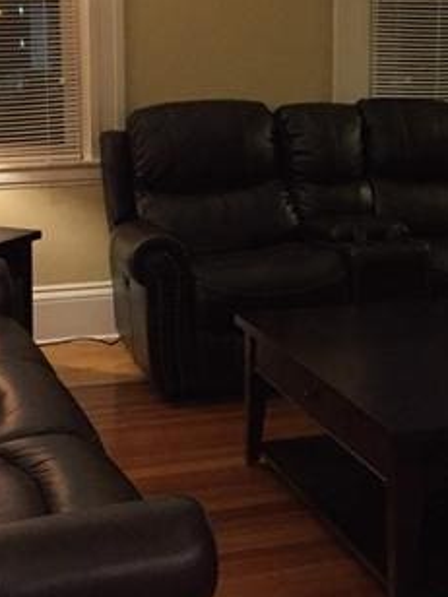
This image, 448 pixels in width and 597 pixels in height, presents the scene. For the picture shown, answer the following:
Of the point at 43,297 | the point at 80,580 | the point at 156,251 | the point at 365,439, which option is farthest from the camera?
the point at 43,297

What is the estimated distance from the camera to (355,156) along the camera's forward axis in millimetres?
4964

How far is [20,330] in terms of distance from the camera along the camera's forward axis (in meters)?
3.47

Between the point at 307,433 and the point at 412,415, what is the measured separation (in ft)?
4.32

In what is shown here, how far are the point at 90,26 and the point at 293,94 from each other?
937 millimetres

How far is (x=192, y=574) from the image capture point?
6.36 ft

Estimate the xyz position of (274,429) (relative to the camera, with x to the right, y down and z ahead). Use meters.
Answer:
(0.17, 0.44, 4.08)

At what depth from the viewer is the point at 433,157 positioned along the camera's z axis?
16.5ft

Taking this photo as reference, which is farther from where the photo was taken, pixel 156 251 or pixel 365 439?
pixel 156 251

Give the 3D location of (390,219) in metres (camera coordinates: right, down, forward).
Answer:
(0.68, -0.32, 4.87)

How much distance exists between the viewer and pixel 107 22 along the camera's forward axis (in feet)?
15.9

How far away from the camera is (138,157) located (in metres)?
4.72

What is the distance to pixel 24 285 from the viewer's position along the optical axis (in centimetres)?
434

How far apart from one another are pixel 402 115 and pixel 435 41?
53 cm

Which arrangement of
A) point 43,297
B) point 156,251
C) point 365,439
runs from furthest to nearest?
1. point 43,297
2. point 156,251
3. point 365,439

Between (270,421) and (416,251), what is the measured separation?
0.84m

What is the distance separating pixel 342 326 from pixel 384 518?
2.02 ft

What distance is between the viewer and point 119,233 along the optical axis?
4554 millimetres

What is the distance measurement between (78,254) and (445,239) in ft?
5.01

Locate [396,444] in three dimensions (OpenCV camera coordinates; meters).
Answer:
(0.38, 0.32, 2.63)

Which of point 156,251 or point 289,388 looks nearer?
point 289,388

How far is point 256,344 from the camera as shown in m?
3.56

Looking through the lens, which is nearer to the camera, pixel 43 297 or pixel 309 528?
pixel 309 528
